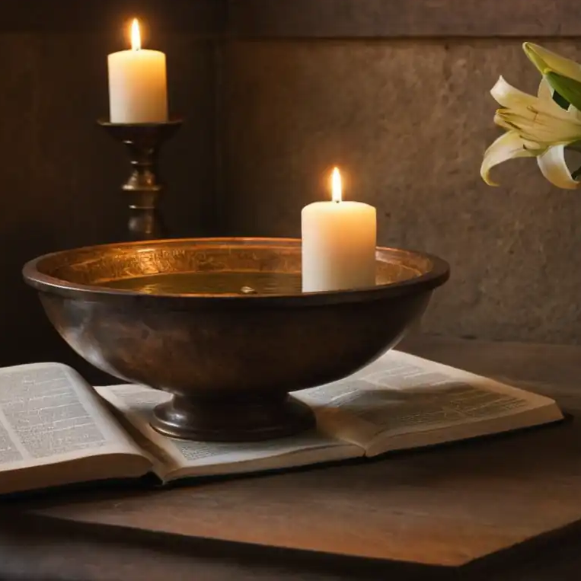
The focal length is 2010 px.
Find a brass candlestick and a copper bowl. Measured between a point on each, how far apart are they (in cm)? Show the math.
Brass candlestick: at (143, 173), depth ~ 201.3 cm
Copper bowl: at (228, 326), depth ~ 148.3 cm
Offset in the image plane ~ 18.4 cm
Depth offset = 201.3 - 148.3 = 53.0 cm
Total distance = sqrt(offset in the image plane**2 + depth offset**2) = sqrt(18.4**2 + 53.0**2) = 56.1 cm
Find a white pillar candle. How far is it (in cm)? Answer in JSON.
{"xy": [339, 243], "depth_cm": 155.6}
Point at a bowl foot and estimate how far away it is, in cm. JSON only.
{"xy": [232, 417], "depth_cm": 157.3}
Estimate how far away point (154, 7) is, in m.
2.194
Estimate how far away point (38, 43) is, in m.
2.037
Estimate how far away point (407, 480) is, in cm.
151.1
